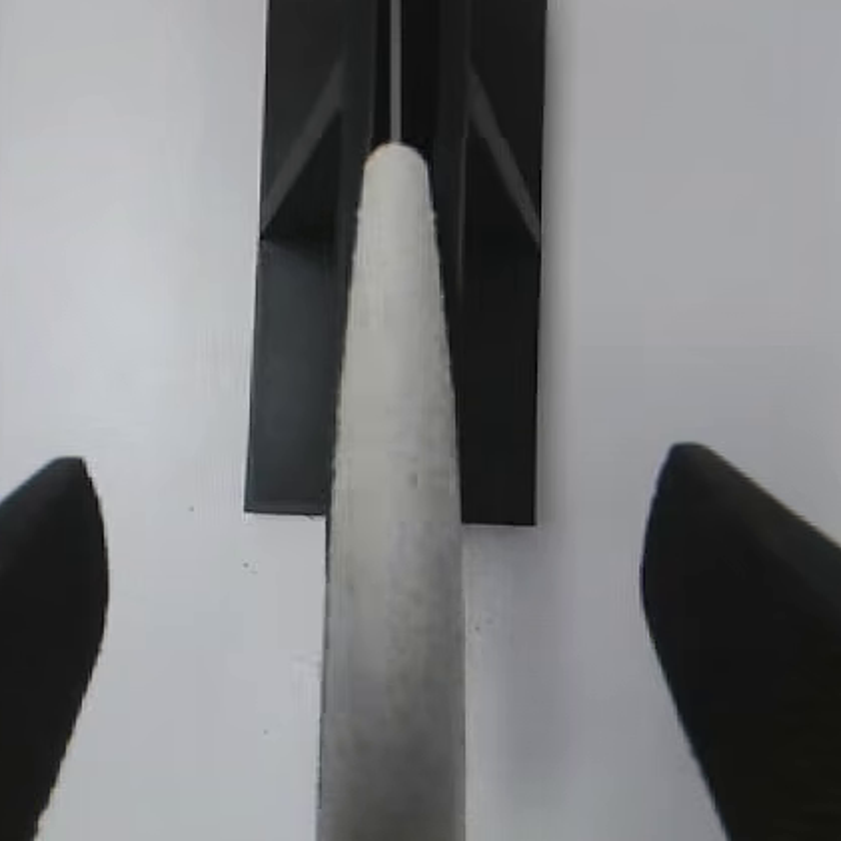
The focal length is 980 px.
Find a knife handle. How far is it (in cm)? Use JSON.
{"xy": [390, 522], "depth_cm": 12.9}
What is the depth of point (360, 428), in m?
0.133
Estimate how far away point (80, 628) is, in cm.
11.0
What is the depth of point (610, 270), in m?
0.273
